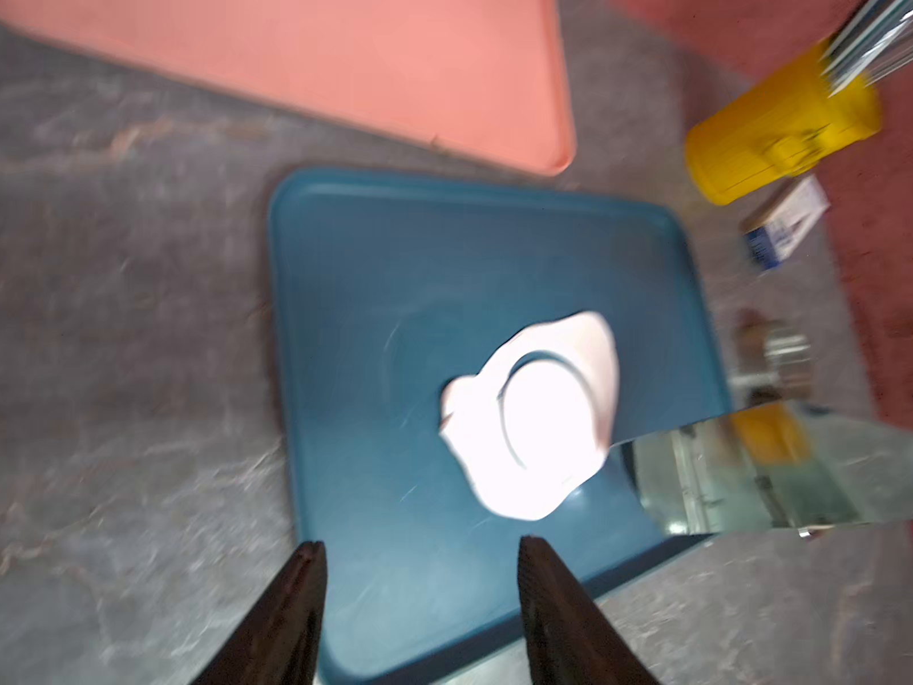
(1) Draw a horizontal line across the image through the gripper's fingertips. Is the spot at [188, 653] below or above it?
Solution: below
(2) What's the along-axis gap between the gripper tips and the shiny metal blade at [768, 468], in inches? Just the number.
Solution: 4
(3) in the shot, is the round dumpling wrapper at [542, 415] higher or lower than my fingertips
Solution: higher
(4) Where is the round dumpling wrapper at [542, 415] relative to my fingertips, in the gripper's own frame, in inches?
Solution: right: 3 / down: 3 / forward: 6
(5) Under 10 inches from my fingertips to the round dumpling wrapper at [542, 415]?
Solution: yes
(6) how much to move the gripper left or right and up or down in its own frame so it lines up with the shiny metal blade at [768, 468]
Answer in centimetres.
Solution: right: 19 / down: 7
